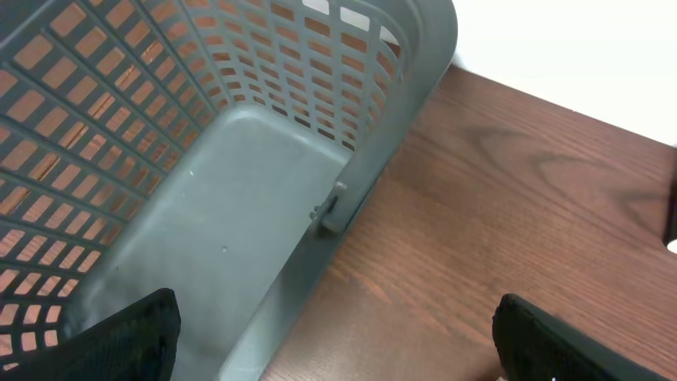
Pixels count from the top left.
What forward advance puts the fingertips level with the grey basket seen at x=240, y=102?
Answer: around 392 millimetres
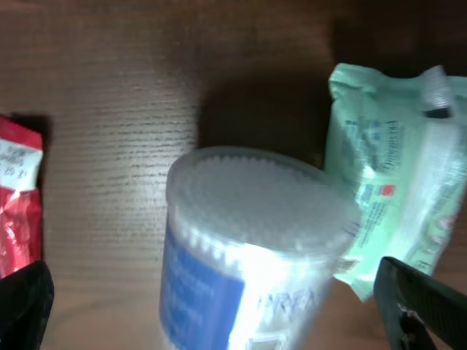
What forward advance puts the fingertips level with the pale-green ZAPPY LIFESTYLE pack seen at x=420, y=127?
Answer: around 53 millimetres
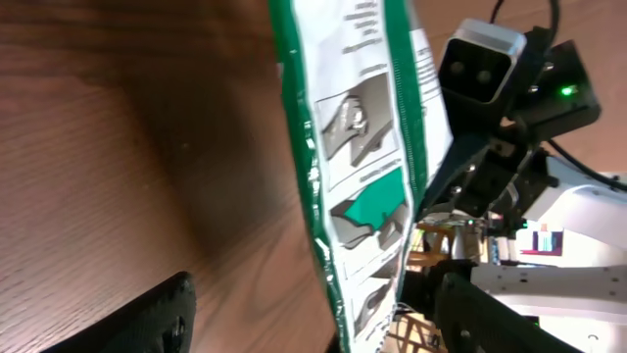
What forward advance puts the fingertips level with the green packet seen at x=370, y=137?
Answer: around 63 millimetres
